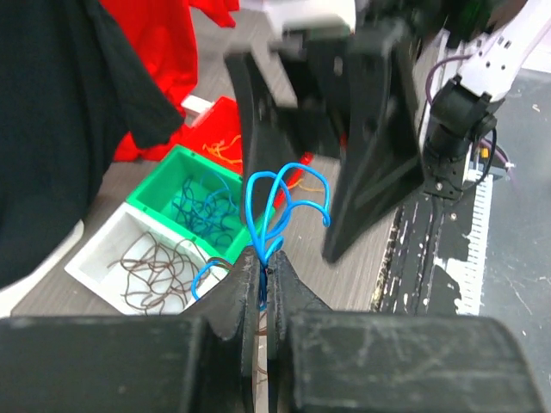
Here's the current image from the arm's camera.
> I want the one farther from the camera, the spot at 8,280 or the spot at 227,304. Answer in JSON.
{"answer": "spot at 8,280"}
> Which is the closer of the two, the spot at 26,75 or the spot at 516,260? Answer in JSON.
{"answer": "spot at 26,75"}
> Can you estimate how far the spot at 227,304 is from the spot at 516,260 in cm? Round it. Answer in JSON.
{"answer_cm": 59}
> Find out if the spot at 0,100 is farther than 88 centimeters from the camera
Answer in JSON.
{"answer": false}
> Depth order question: does the spot at 342,252 come after the spot at 455,359 going away from the camera? Answer in JSON.
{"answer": true}
> Please give distance of the spot at 26,75 from the spot at 342,252. Report lengths in cm. Round it. Answer in JSON.
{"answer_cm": 39}
> Length of the straight line joining the spot at 8,280 and the spot at 455,359 in cm? Round it. Answer in JSON.
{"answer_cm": 64}
